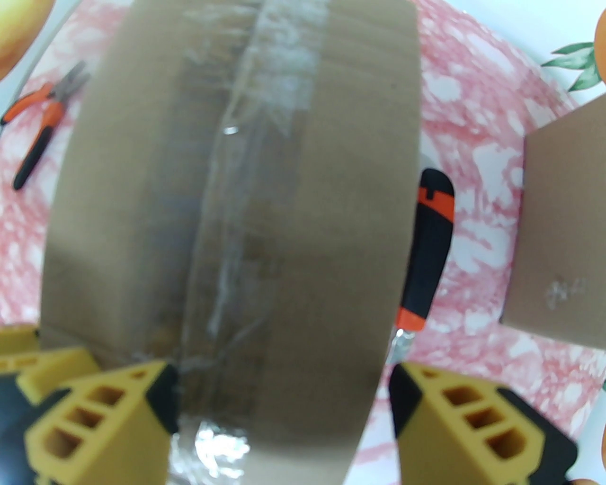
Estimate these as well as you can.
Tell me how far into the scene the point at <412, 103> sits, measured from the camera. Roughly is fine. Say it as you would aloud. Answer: ten centimetres
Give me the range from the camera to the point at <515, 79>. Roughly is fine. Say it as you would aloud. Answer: thirty centimetres
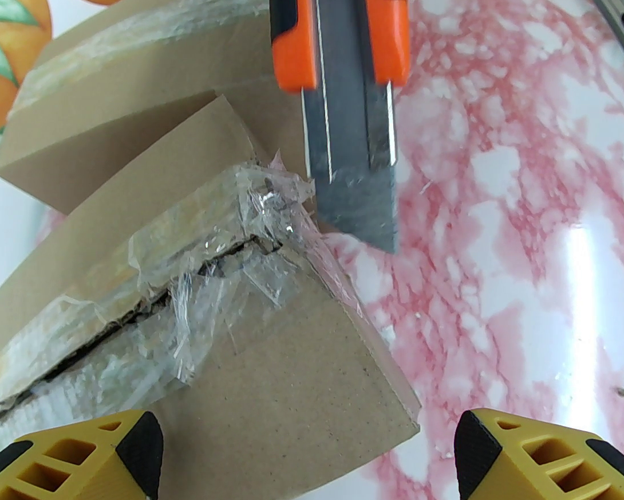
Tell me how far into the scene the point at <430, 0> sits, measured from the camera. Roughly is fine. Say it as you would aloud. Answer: thirty-four centimetres
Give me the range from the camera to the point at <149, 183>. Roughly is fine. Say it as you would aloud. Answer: thirteen centimetres
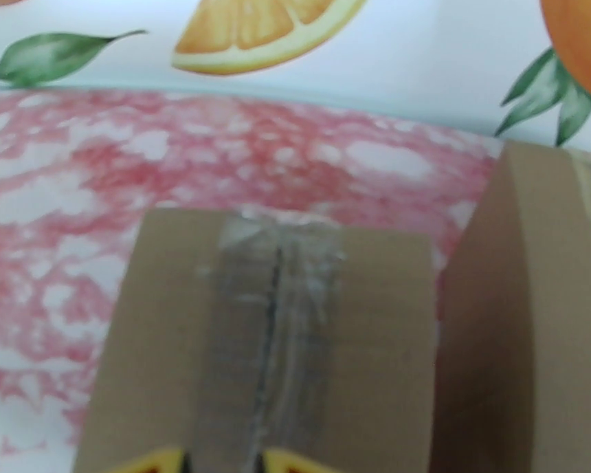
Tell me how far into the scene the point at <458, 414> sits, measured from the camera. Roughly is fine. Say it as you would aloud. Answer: twenty-five centimetres
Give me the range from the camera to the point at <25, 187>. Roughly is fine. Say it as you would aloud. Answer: forty-three centimetres
